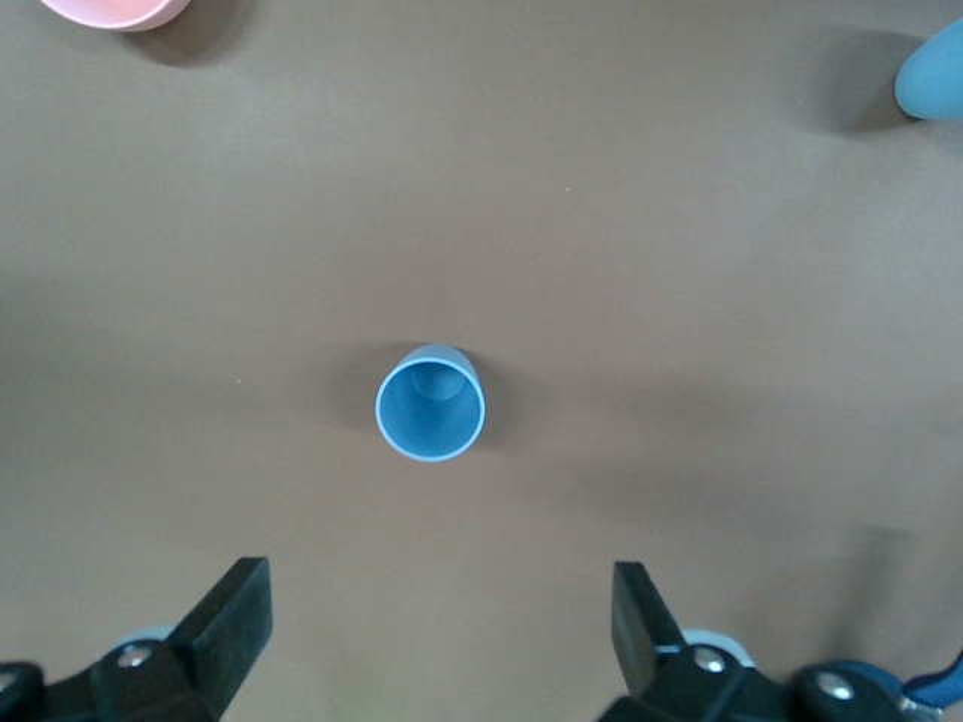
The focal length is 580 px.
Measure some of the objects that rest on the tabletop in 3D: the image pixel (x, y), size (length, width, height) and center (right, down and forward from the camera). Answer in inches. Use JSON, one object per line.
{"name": "blue plastic cup", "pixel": [432, 406], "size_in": [3.3, 3.1, 3.9], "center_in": [-1.5, 0.9, 18.7]}

